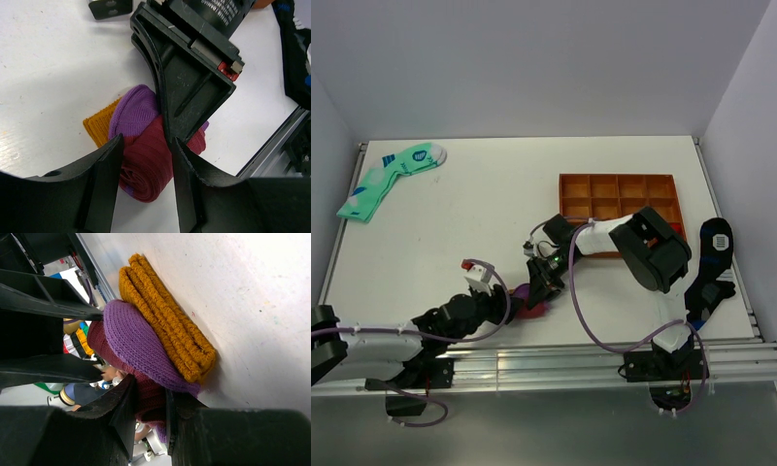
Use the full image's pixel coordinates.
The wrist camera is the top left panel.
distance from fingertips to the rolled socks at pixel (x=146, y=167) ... 0.021 meters
